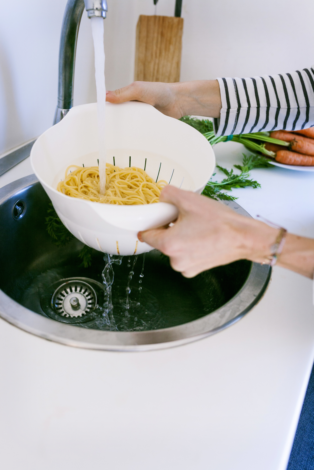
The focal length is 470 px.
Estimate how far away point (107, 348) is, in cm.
58.8
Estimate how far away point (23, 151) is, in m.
0.937
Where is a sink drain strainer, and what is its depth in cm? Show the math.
Pixel: (72, 300)
Endpoints: (41, 306), (103, 293)
Size in the image = √((103 - 41)² + (306 - 293)²) = 63 px
Physical size ≈ 11.3 cm
Depth = focal length · physical size / size in the image = 470 · 11.3 / 63 = 84.3 cm
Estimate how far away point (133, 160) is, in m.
0.786
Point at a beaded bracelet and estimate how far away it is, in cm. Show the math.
Pixel: (276, 244)
Endpoints: (274, 265), (276, 223)
Size in the image = √((276 - 274)² + (265 - 223)²) = 42 px
Physical size ≈ 5.3 cm
Depth = focal length · physical size / size in the image = 470 · 5.3 / 42 = 59.3 cm
